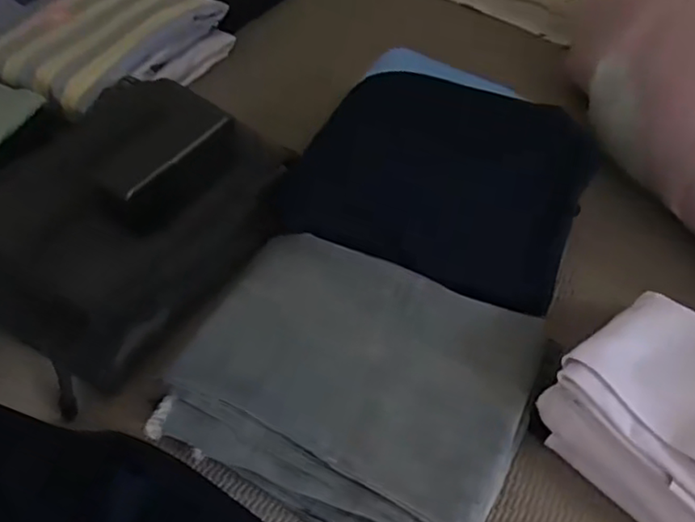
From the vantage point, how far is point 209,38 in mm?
815

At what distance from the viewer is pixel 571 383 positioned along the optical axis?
1.418ft

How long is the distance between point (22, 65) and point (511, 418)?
0.707 meters

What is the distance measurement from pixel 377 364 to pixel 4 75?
60.7cm

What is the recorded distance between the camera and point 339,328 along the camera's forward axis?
513 mm

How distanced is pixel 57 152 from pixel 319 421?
441 mm

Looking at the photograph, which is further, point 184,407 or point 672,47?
point 672,47

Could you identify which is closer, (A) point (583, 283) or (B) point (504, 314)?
(B) point (504, 314)

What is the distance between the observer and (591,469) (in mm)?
463

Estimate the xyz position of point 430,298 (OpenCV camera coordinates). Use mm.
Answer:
(68, 31, 515)

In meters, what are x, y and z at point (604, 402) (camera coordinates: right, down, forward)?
(0.173, 0.095, 0.423)

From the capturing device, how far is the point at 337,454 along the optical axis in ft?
1.448

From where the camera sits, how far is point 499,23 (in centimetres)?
90.2

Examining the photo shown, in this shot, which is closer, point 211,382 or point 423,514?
point 423,514

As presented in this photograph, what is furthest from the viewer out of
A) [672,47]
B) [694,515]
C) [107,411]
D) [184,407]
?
[672,47]

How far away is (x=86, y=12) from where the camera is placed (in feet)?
2.684

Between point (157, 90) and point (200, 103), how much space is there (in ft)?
0.148

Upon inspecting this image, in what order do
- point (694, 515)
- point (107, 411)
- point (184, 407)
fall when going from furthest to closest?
point (107, 411) → point (184, 407) → point (694, 515)

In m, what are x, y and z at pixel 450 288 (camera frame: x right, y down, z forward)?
(0.084, 0.023, 0.516)

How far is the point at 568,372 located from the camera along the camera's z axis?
433 millimetres

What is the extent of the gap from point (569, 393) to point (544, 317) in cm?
10.8

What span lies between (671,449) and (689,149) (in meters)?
0.290

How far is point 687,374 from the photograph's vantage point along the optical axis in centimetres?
42.1
